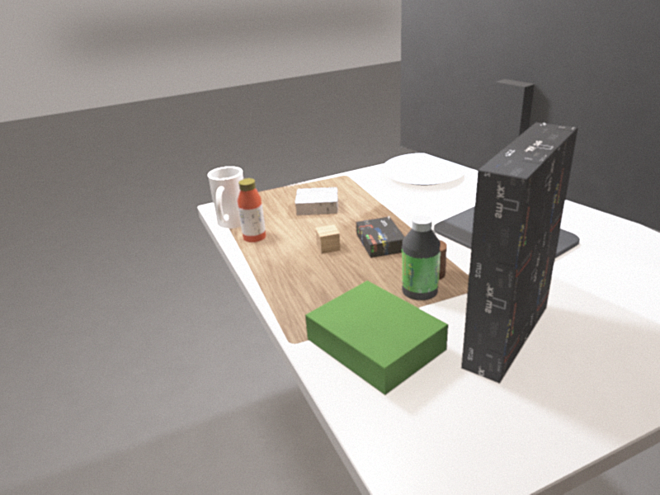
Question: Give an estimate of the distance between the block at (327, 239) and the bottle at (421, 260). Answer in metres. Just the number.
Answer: 0.220

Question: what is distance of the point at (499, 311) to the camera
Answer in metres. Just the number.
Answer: 0.616

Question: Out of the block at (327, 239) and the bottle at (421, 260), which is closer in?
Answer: bottle

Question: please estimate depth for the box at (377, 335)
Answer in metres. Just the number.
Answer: 0.688

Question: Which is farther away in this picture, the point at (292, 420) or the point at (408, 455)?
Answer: point at (292, 420)

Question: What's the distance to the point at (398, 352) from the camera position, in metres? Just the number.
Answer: 0.657

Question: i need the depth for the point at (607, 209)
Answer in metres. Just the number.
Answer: 0.803

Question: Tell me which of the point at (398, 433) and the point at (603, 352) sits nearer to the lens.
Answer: point at (398, 433)

